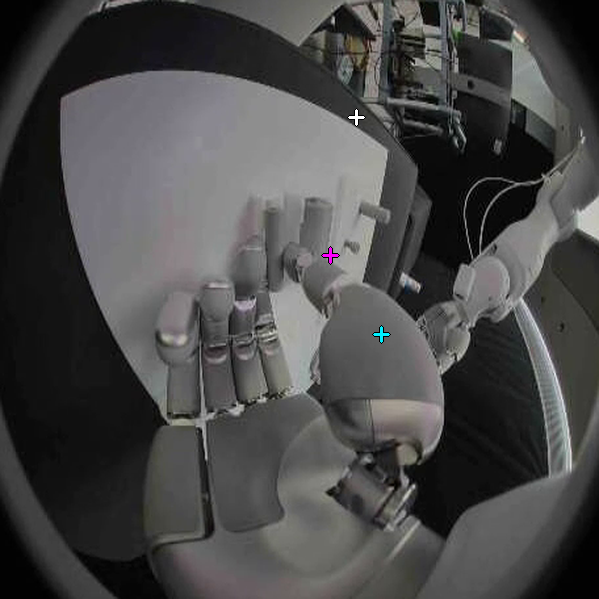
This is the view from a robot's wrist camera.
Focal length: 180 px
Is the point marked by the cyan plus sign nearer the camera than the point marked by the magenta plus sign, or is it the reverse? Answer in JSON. {"result": "point marked by the cyan plus sign"}
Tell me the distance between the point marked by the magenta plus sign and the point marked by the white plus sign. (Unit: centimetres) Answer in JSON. {"result_cm": 15.2}
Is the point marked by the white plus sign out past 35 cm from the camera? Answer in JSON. {"result": false}
